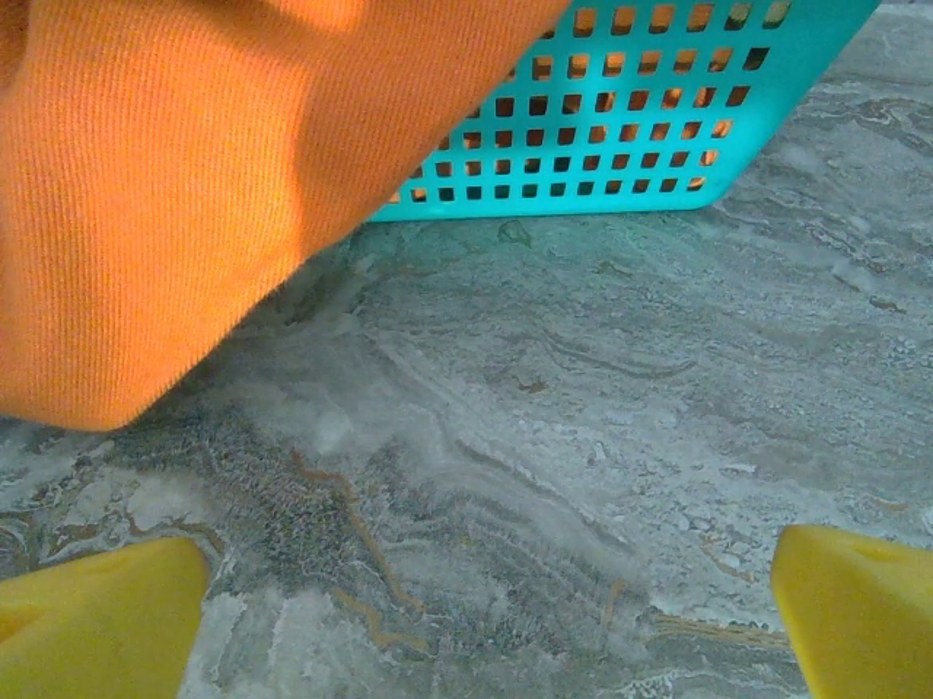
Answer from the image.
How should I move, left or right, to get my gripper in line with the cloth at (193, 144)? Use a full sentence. From the hand's current position, the cloth at (193, 144) is to the left.
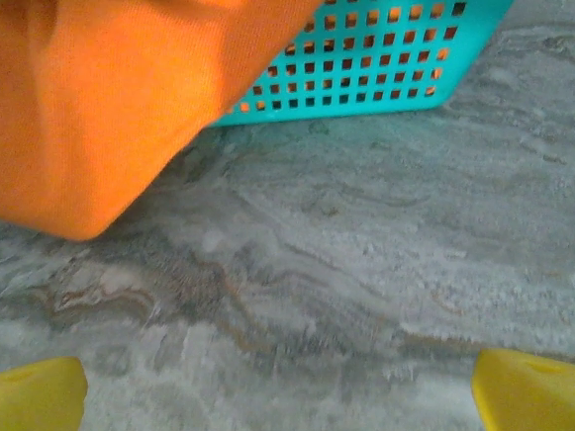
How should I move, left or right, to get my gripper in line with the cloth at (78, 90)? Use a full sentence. From the hand's current position, the cloth at (78, 90) is to the left.
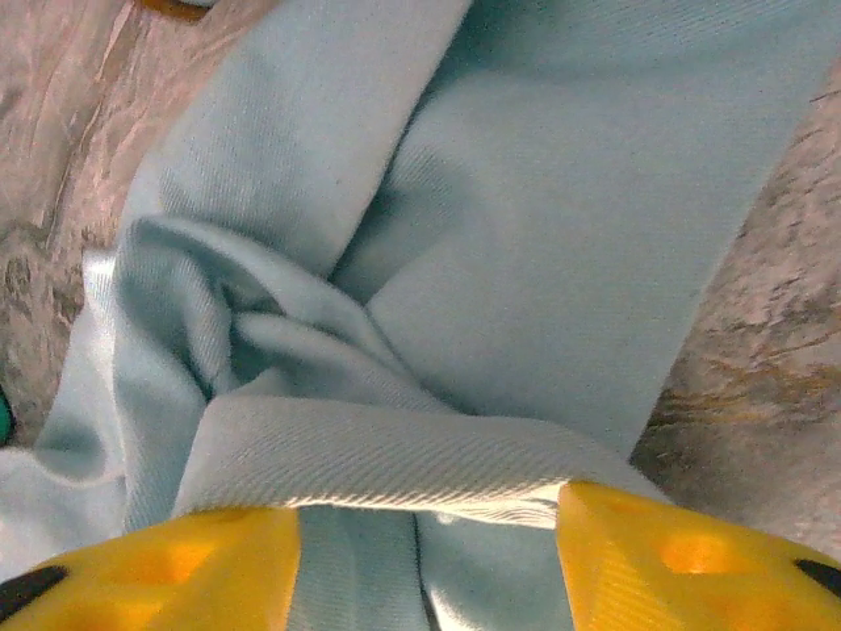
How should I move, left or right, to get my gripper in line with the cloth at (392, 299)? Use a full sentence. From the hand's current position, the cloth at (392, 299) is to the left.
